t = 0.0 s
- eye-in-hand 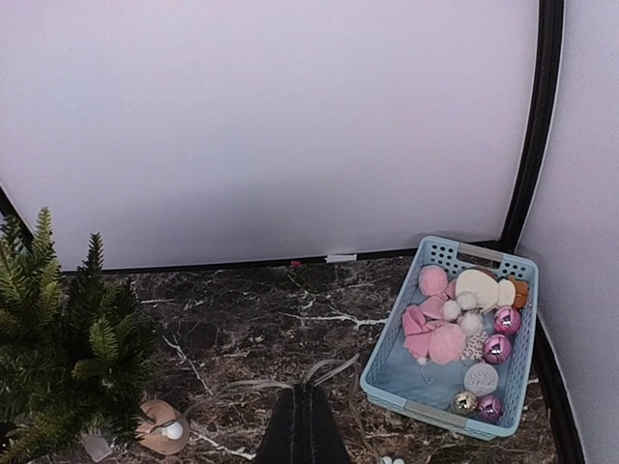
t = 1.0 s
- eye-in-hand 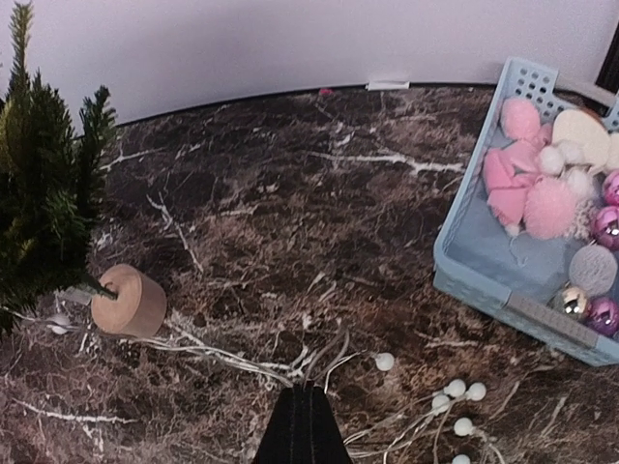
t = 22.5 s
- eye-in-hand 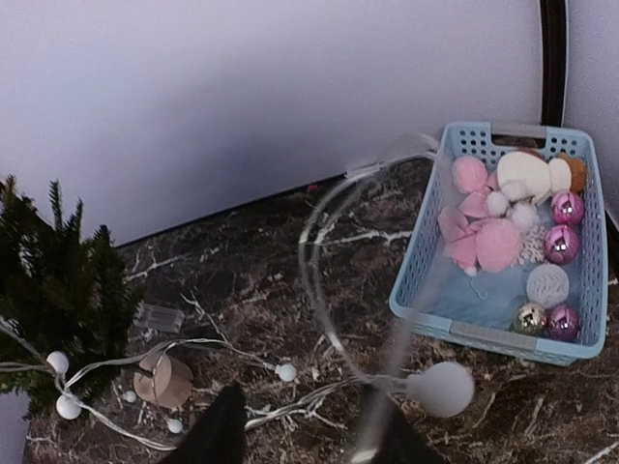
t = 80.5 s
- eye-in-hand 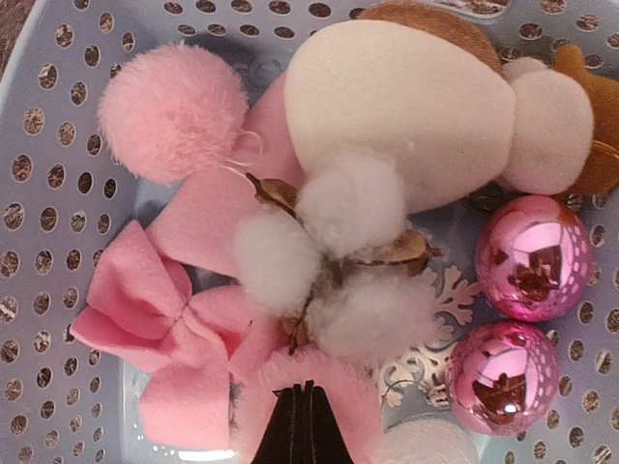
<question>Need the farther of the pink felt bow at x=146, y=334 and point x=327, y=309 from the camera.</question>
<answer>the pink felt bow at x=146, y=334</answer>
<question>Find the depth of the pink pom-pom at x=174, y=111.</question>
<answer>about 9.8 centimetres</answer>
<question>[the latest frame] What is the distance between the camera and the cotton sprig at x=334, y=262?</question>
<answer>about 10.0 centimetres</answer>
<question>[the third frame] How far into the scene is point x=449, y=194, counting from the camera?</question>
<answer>about 42.0 centimetres</answer>
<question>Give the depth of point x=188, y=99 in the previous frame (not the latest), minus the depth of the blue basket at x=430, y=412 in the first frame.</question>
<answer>15.9 centimetres</answer>
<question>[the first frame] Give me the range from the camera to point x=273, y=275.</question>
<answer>about 65.2 centimetres</answer>
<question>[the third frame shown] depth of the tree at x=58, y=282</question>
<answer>about 24.6 centimetres</answer>
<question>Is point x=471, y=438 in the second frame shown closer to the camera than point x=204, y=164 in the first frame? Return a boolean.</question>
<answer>true</answer>
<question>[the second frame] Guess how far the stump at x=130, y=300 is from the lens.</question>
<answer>about 30.3 centimetres</answer>
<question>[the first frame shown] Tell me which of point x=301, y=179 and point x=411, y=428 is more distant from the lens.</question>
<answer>point x=301, y=179</answer>
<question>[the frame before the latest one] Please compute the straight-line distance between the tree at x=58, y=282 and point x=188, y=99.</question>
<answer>about 35.5 centimetres</answer>
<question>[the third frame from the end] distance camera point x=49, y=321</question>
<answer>about 38.2 centimetres</answer>
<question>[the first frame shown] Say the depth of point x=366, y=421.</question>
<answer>about 40.7 centimetres</answer>
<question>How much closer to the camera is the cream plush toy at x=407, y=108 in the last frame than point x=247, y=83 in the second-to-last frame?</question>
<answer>37.6 centimetres</answer>
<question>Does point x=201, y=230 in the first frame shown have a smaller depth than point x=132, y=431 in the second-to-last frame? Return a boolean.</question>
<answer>false</answer>
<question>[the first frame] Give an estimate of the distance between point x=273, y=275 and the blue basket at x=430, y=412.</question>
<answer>about 40.4 centimetres</answer>
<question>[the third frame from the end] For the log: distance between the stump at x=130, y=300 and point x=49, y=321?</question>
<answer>about 22.3 centimetres</answer>
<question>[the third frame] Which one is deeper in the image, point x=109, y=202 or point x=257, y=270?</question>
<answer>point x=109, y=202</answer>
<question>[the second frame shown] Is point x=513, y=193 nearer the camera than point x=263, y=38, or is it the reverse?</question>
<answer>point x=513, y=193</answer>
